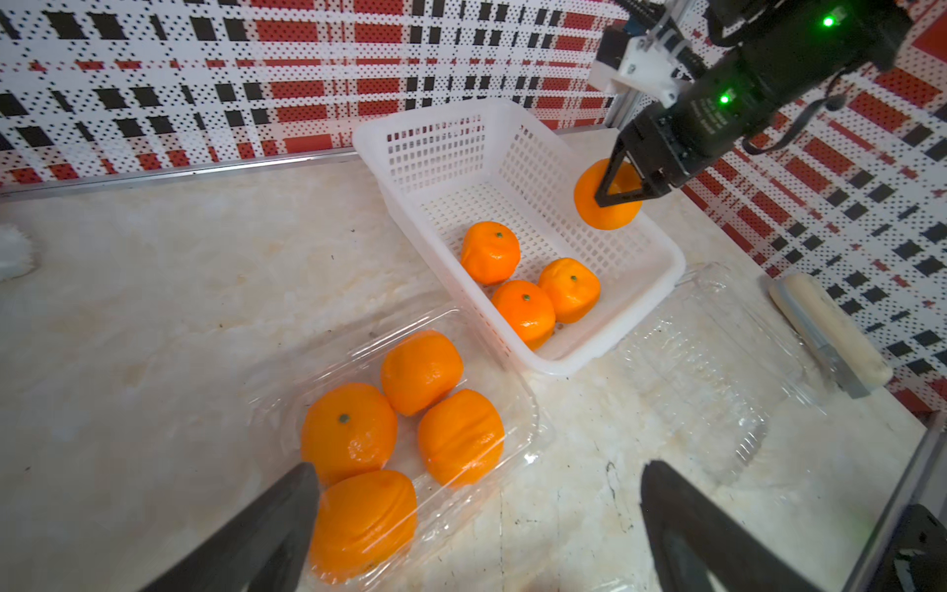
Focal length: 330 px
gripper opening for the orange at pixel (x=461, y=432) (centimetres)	7.0
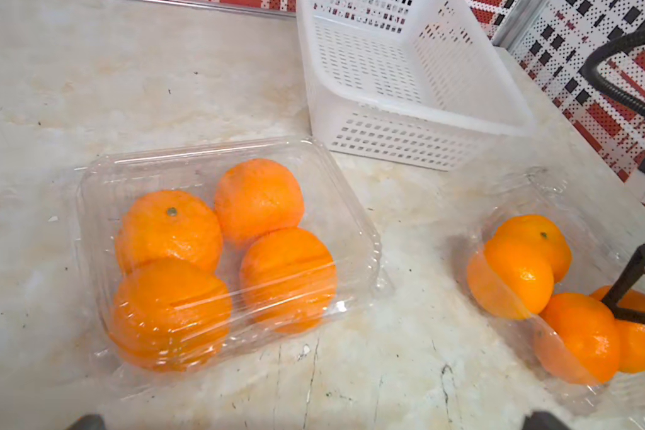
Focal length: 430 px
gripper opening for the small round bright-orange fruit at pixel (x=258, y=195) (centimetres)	7.0
